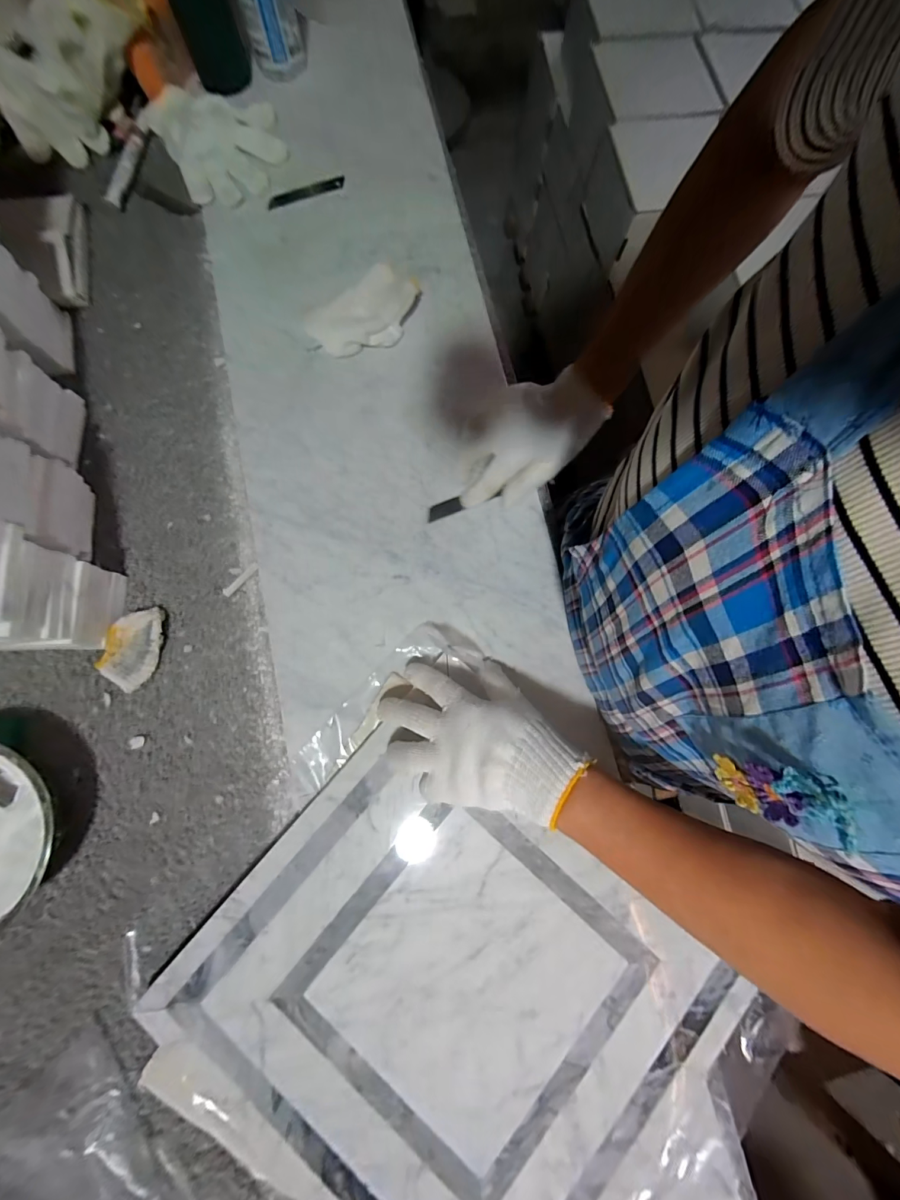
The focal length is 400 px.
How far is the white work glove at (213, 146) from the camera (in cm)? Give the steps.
Opposite edges: (140, 120), (275, 120)
Actual size: about 16.5 cm
Apparent size = 275 - 140 = 135 px
Distance from the camera = focal length * actual size / apparent size = 400 * 16.5 / 135 = 48.9 cm
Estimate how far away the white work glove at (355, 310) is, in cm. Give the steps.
Opposite edges: (323, 351), (414, 282)
Actual size: about 12.6 cm
Apparent size = sqrt((414 - 323)^2 + (351 - 282)^2) = 114 px
Distance from the camera = focal length * actual size / apparent size = 400 * 12.6 / 114 = 44.2 cm
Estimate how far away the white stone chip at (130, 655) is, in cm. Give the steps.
Opposite edges: (156, 606), (121, 691)
Actual size: about 9.1 cm
Apparent size = sqrt((156 - 121)^2 + (691 - 606)^2) = 92 px
Distance from the camera = focal length * actual size / apparent size = 400 * 9.1 / 92 = 39.6 cm
